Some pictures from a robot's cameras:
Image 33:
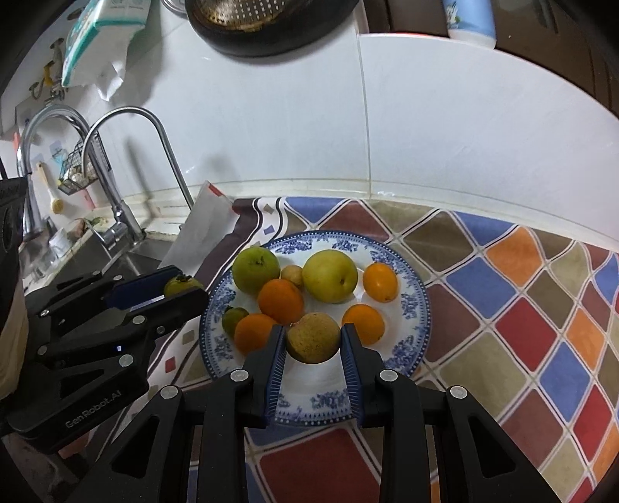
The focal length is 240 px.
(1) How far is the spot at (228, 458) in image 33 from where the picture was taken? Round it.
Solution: ~4 cm.
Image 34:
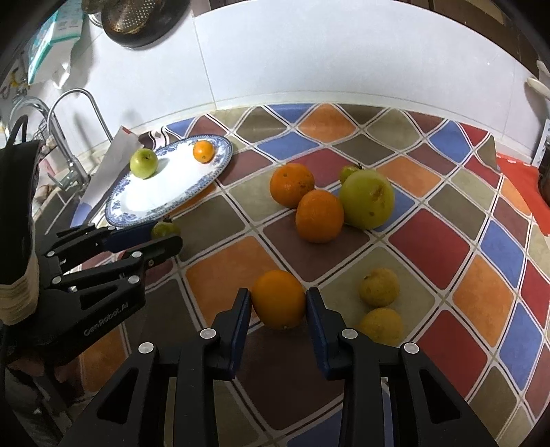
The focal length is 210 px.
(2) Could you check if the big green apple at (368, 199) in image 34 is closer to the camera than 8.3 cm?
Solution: No.
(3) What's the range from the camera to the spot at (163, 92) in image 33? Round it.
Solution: ~26 cm.
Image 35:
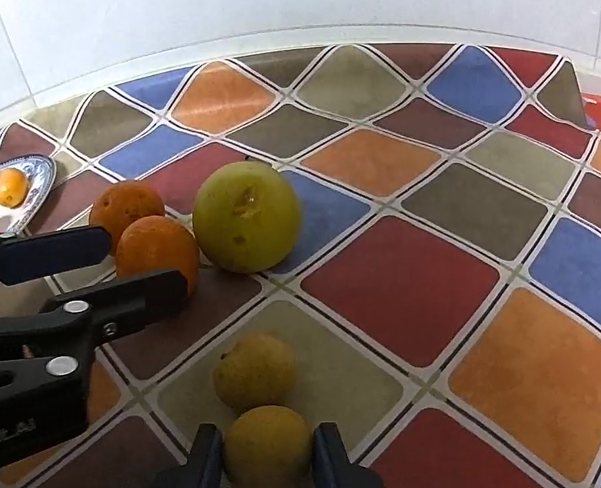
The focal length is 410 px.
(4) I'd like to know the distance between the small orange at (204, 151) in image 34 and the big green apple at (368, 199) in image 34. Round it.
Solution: ~23 cm.
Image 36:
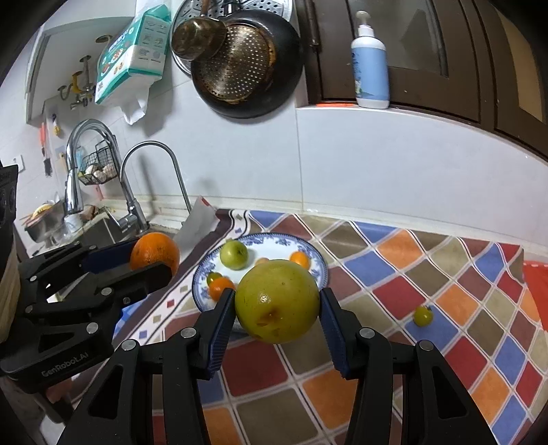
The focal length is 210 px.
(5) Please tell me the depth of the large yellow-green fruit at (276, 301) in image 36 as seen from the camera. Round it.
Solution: ~10 cm.
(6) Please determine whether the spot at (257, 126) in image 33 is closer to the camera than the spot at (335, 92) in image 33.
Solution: No.
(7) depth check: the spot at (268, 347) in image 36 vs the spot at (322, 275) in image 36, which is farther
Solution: The spot at (322, 275) in image 36.
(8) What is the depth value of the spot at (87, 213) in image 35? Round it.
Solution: ~24 cm.
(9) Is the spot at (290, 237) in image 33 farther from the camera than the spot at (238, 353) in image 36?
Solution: Yes.
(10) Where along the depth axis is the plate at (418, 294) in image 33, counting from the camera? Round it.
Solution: ~20 cm.
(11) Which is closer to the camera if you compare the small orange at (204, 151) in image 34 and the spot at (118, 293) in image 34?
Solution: The spot at (118, 293) in image 34.
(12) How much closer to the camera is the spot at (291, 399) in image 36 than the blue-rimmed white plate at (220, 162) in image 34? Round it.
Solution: 8 cm.
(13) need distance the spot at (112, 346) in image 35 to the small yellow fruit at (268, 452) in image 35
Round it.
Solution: ~9 cm.
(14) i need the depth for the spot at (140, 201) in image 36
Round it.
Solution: ~64 cm.
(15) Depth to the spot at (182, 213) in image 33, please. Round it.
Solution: ~43 cm.
